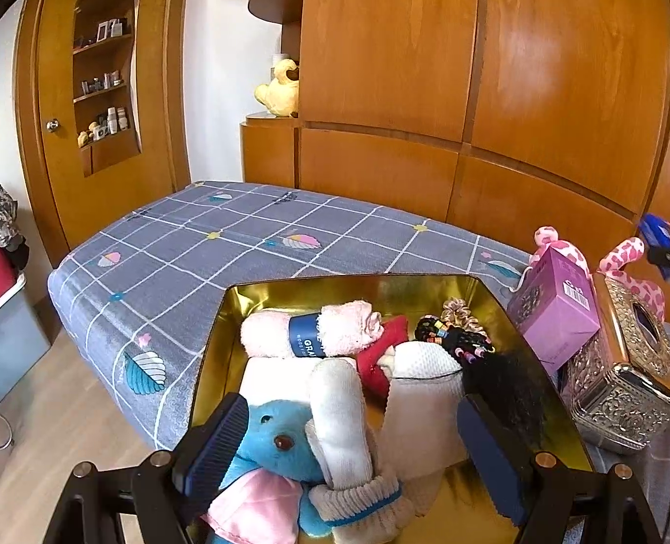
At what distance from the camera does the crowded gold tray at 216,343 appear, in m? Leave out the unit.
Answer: 0.253
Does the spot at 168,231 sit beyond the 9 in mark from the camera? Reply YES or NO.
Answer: YES
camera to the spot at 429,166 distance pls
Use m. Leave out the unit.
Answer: 0.570
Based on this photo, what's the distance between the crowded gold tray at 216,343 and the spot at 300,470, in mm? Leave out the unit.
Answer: 144
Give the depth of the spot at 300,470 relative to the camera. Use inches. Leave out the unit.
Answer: 5.9
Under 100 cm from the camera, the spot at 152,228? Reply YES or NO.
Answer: YES
